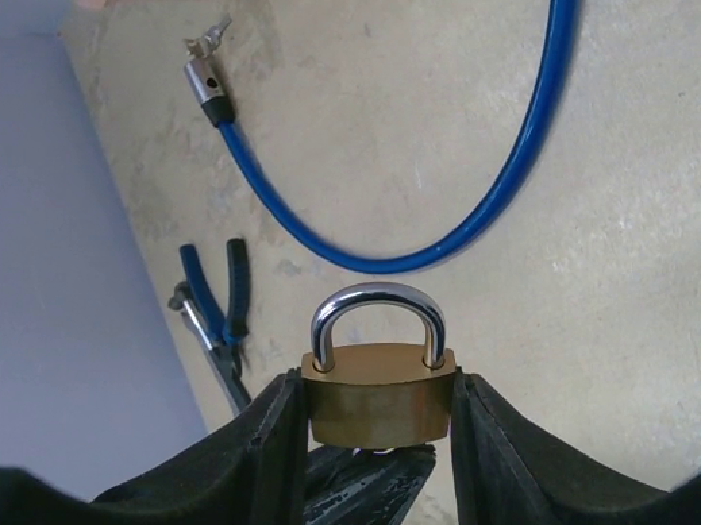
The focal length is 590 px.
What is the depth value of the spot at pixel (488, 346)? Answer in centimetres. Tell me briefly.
That's 38.3 cm.
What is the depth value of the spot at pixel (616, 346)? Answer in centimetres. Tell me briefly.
That's 31.7 cm.
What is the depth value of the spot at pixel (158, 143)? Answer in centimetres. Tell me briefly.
That's 66.4 cm.
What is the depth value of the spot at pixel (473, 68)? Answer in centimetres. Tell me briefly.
That's 34.9 cm.
